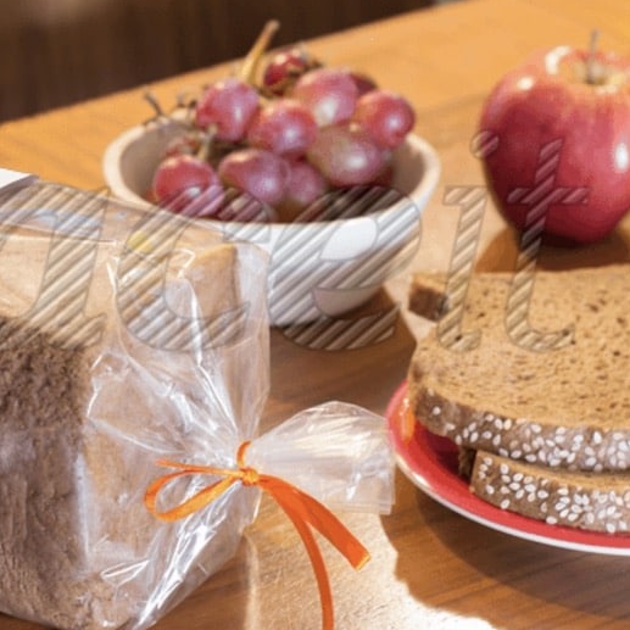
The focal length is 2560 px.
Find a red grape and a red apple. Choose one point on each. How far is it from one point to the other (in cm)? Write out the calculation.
Red grape: at (346, 156), depth ≈ 89.5 cm
Red apple: at (576, 141), depth ≈ 93.3 cm
Difference across the image ≈ 8.7 cm
Depth difference = 93.3 - 89.5 = 3.8 cm
Distance = √(difference across the image² + depth difference²) = √(8.7² + 3.8²) = 9.5 cm
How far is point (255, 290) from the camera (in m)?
0.769
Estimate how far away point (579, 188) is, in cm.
93.1
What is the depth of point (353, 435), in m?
0.772
